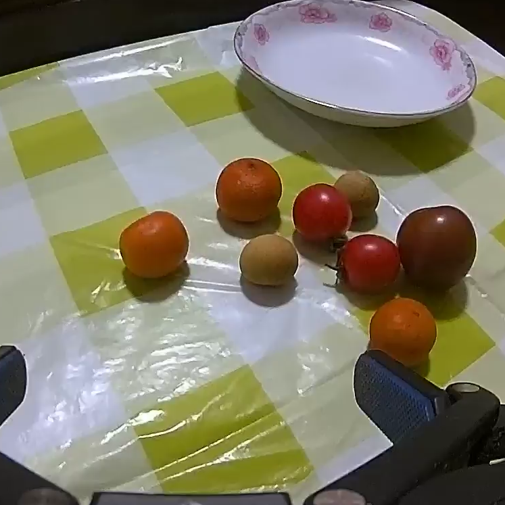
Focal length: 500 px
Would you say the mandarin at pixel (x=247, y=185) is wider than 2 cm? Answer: yes
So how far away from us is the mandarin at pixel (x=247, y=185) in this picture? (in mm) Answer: 254 mm
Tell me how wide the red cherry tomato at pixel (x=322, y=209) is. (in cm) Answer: 3.0 cm
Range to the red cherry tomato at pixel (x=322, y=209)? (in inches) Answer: 9.6 in
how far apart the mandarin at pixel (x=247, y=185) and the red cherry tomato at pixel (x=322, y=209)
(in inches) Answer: 1.6 in
